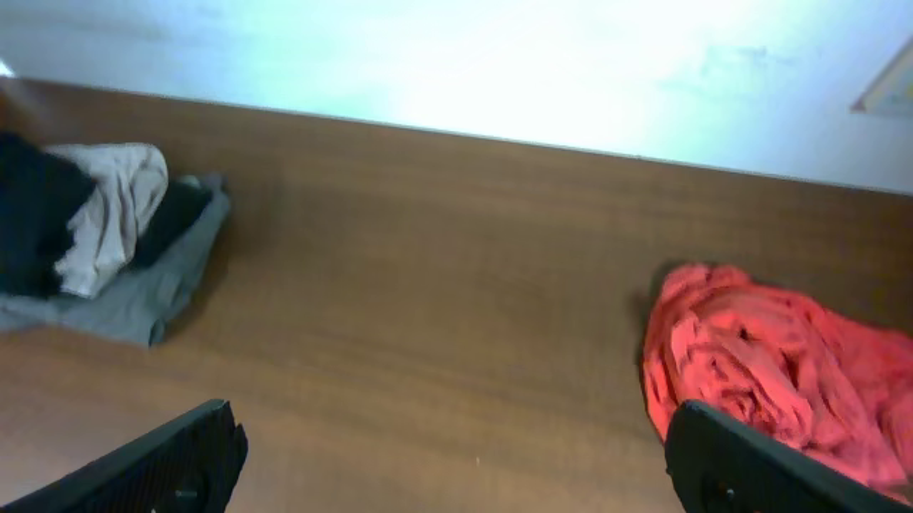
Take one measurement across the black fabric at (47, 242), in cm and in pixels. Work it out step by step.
True size ≈ 16.2 cm
Edge pixels: (47, 154), (47, 295)
Apparent size = 295 − 154 = 141 px
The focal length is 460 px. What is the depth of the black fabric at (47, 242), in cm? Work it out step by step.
Distance from the camera = focal length × true size / apparent size = 460 × 16.2 / 141 = 52.9 cm
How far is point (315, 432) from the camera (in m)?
0.52
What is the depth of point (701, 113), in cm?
62.3
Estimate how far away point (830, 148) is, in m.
0.62
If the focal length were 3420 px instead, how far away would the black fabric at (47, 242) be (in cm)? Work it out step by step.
Distance from the camera = focal length × true size / apparent size = 3420 × 16.2 / 141 = 392.9 cm
